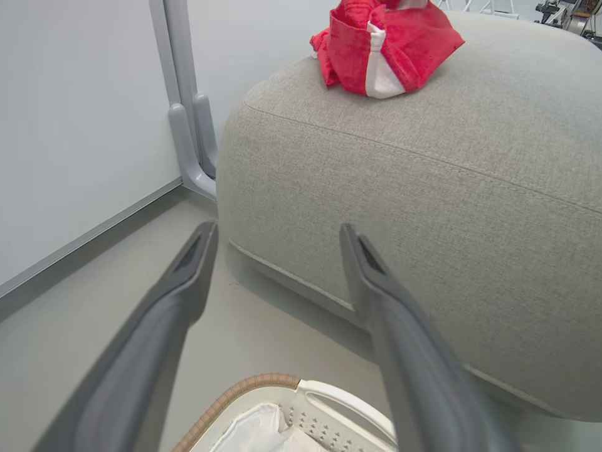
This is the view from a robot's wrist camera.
Measure the straight-line distance from the grey post at x=188, y=125 to the grey seat at x=464, y=188. No need to be exact. Answer: 55 centimeters.
I'd like to know the distance between the spot at pixel x=253, y=81 and the spot at pixel x=26, y=36. No need to be exact. Answer: 51 centimeters.
Looking at this photo, what's the depth of the grey post at x=188, y=125? No need to be exact. Answer: 63 centimeters.
How far back from the lens is the spot at pixel x=278, y=434? No need to be exact. Answer: 34 centimeters.
What's the distance to the grey seat at x=464, y=188 from the camera position? No need to be exact. Answer: 30 centimeters.
How far from the camera would you say the spot at pixel x=152, y=137 is? No need to be exact. Answer: 59 centimeters.
